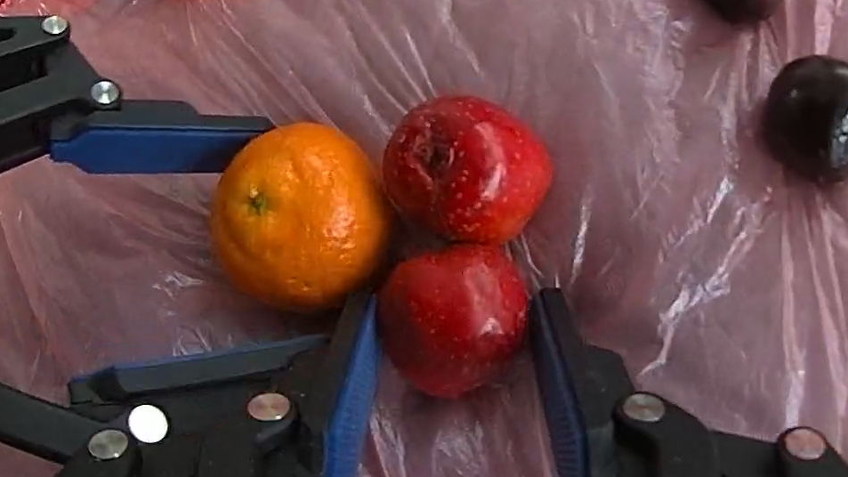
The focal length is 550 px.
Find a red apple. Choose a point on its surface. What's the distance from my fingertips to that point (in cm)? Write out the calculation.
Where the fingertips would meet: at (457, 313), depth ~ 12.9 cm
Red apple: at (454, 318), depth ~ 10.2 cm
Forward = object depth - fingertip depth = 10.2 - 12.9 = -2.7 cm
Right of the fingertips ~ -0.1 cm
Down from the fingertips ~ -0.7 cm
Distance = sqrt(forward**2 + right**2 + down**2) = sqrt((-2.7)**2 + (-0.1)**2 + (-0.7)**2) = 2.8 cm
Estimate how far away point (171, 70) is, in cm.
16.3
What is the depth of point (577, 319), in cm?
10.9
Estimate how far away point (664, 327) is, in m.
0.103
